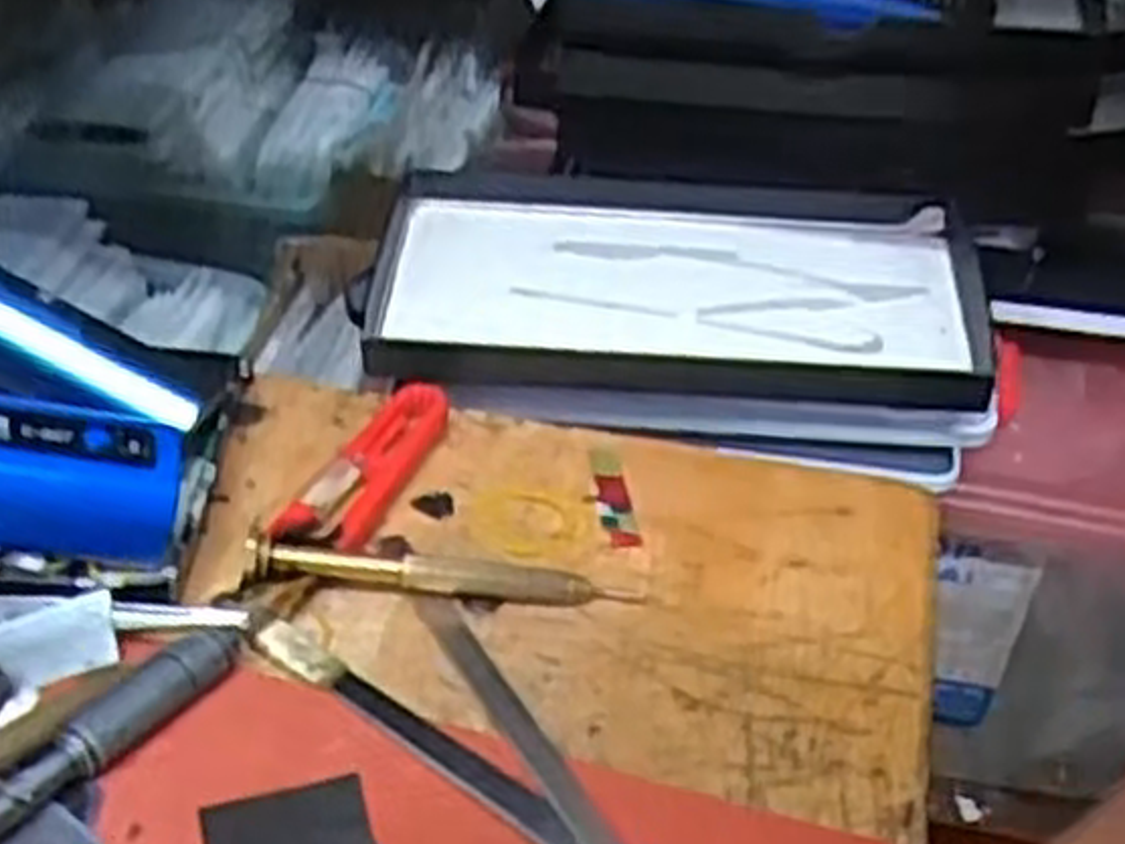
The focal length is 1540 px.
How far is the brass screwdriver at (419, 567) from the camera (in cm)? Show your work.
Opposite edges: (246, 560), (644, 595)
Actual size across the view ~ 10.7 cm
Size in pixels = sqrt((644 - 246)**2 + (595 - 560)**2) = 400 px
Depth = focal length * actual size / size in pixels = 1540 * 10.7 / 400 = 41.2 cm
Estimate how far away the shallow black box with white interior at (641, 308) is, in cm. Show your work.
Opposite edges: (370, 280), (987, 312)
Actual size across the view ~ 20.5 cm
Size in pixels = sqrt((987 - 370)**2 + (312 - 280)**2) = 618 px
Depth = focal length * actual size / size in pixels = 1540 * 20.5 / 618 = 51.1 cm
